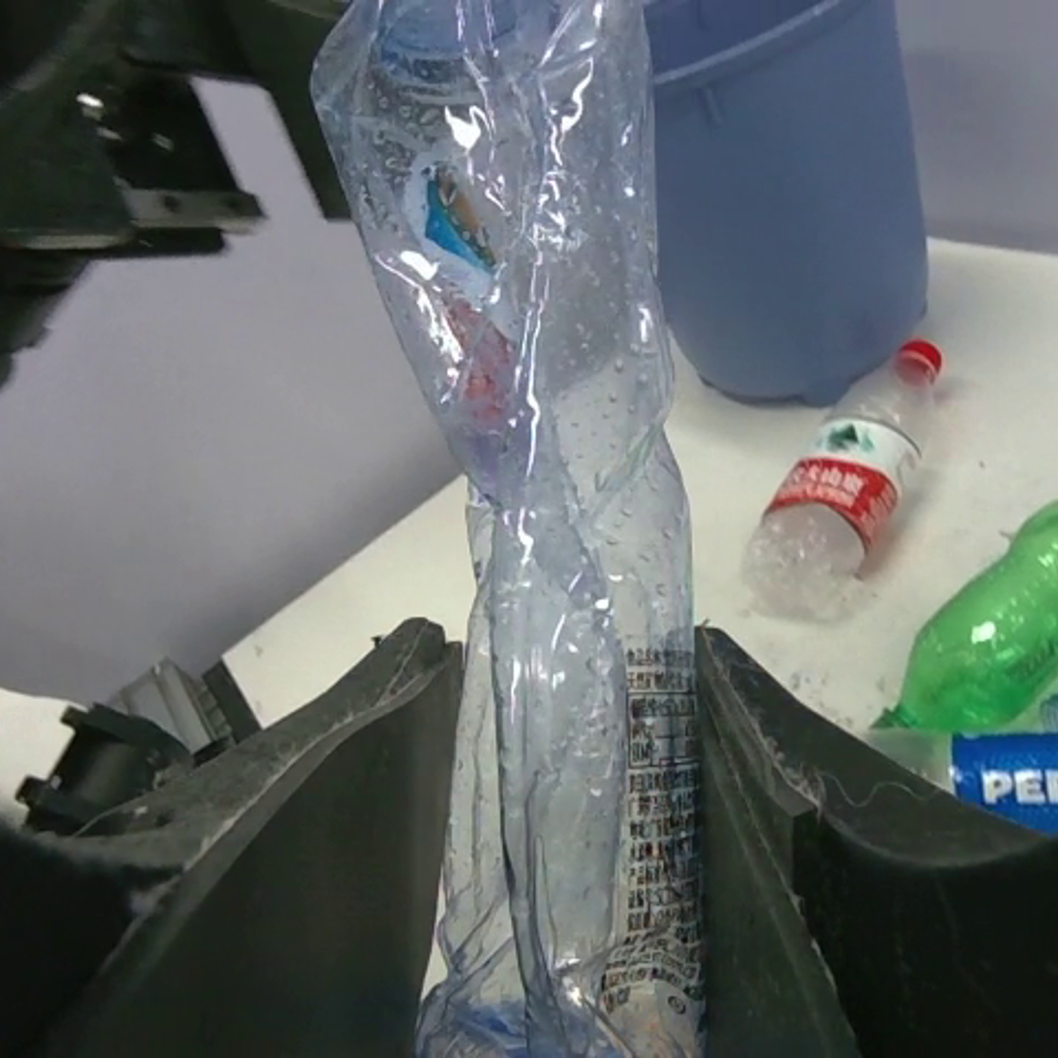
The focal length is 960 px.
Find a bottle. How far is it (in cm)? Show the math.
Position in the image: (832, 508)
Opposite edges: (804, 457), (901, 500)
Span in the image = sqrt((901 - 804)**2 + (500 - 457)**2) = 106 px
Physical span ~ 6.4 cm
Depth = focal length * physical span / span in the image = 960 * 6.4 / 106 = 58.0 cm
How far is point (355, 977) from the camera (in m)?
0.084
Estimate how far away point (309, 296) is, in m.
0.780
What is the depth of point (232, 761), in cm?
9.1
